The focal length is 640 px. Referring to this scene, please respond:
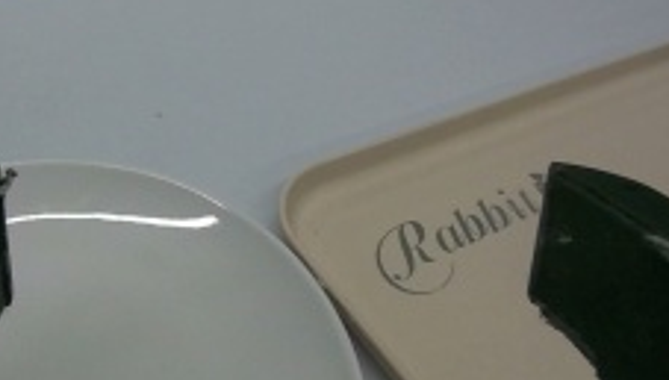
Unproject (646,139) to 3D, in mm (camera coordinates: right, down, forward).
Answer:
(154, -26, 351)

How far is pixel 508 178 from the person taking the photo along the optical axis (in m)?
0.31

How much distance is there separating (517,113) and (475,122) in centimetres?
2.9

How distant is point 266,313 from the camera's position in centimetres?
22.5

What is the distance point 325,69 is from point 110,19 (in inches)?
5.14

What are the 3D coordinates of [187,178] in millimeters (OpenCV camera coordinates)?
(-63, -5, 270)

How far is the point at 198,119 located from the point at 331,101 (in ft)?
0.23

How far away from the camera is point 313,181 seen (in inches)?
10.81

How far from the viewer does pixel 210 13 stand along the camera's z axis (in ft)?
1.26

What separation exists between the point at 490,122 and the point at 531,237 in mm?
74

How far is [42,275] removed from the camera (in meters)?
0.22

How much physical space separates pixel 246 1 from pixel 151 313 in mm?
247

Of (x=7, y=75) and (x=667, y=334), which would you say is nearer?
(x=667, y=334)

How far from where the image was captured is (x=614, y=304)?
0.289ft

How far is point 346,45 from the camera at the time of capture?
378 millimetres

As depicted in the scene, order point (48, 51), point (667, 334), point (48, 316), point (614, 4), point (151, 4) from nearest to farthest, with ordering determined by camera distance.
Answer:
point (667, 334), point (48, 316), point (48, 51), point (151, 4), point (614, 4)

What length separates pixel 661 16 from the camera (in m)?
0.48

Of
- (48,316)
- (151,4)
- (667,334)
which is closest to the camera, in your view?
(667,334)

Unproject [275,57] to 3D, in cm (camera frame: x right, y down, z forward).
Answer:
(-3.3, -7.4, 35.6)

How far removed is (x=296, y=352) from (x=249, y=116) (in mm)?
134

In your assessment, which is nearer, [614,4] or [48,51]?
[48,51]

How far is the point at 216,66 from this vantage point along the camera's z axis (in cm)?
33.9

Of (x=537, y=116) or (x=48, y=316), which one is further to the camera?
(x=537, y=116)
